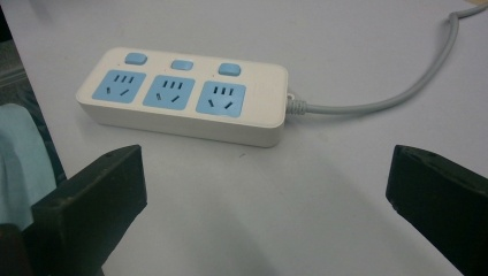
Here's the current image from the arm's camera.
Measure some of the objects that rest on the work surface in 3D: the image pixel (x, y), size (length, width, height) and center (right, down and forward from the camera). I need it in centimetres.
1. white power strip: [220, 99], [16.1, 7.0, 3.1], [-4.7, -3.6, 21.3] cm

